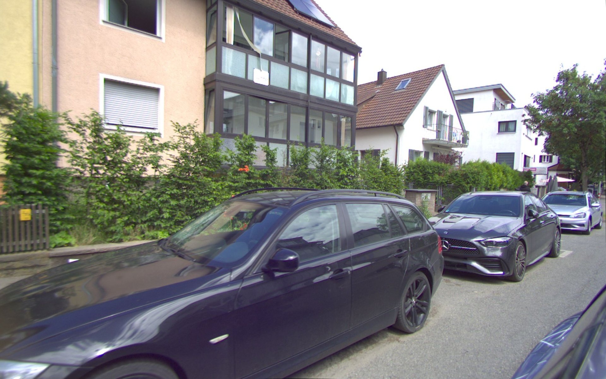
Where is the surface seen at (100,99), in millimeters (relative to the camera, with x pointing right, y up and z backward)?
(-5372, 2257, -8469)

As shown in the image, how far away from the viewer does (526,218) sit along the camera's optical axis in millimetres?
5602

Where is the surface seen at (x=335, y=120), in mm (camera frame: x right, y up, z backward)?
(1703, 2896, -14467)

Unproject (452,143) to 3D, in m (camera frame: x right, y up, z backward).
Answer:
(10.44, 2.74, -21.30)

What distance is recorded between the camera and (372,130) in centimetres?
2060

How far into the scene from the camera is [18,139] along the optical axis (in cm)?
452

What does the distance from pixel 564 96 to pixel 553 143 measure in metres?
3.08

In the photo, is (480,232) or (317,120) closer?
(480,232)

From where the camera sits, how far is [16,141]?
4.43 metres

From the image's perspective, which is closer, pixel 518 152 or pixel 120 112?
pixel 120 112

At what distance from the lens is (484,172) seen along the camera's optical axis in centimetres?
1373

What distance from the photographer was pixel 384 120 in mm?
19610

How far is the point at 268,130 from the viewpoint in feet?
36.1

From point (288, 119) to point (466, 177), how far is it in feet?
27.2

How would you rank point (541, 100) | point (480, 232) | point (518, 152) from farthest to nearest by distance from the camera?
point (518, 152) → point (541, 100) → point (480, 232)

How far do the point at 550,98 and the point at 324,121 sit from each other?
11833 millimetres

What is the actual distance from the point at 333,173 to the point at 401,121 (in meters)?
11.0

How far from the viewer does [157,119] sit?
31.4ft

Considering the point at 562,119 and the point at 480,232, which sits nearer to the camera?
the point at 480,232

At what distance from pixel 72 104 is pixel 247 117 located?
4.75m

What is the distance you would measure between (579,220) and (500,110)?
21221 millimetres

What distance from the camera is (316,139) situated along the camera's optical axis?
15017 mm

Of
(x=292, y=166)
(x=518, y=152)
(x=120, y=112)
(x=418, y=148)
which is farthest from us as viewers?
(x=518, y=152)
